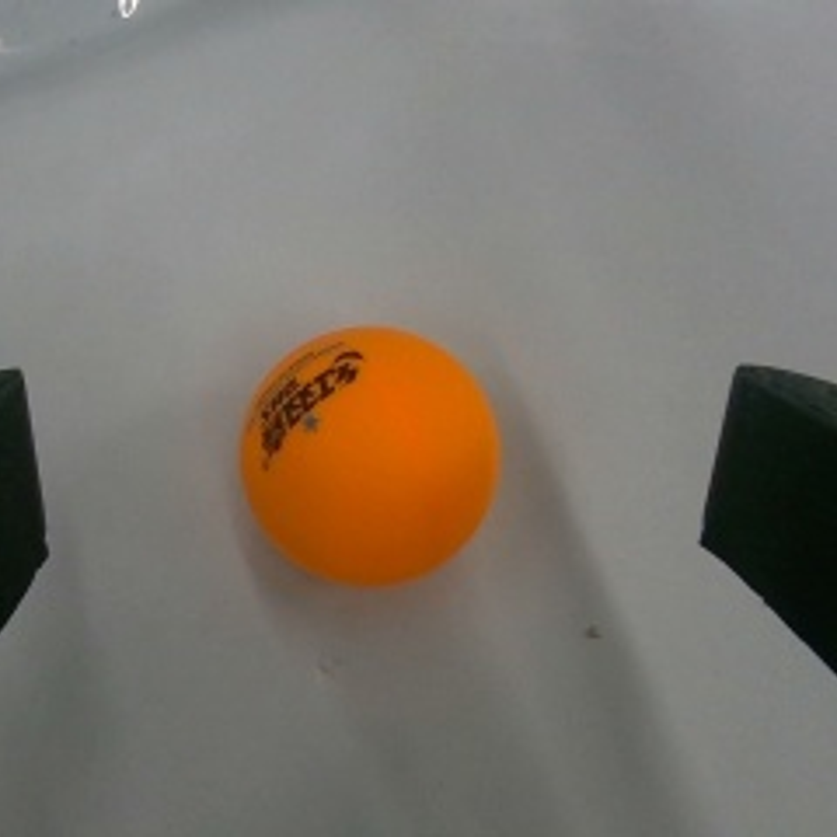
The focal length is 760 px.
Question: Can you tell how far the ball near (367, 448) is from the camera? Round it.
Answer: 4 inches

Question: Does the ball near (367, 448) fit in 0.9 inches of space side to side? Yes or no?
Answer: no

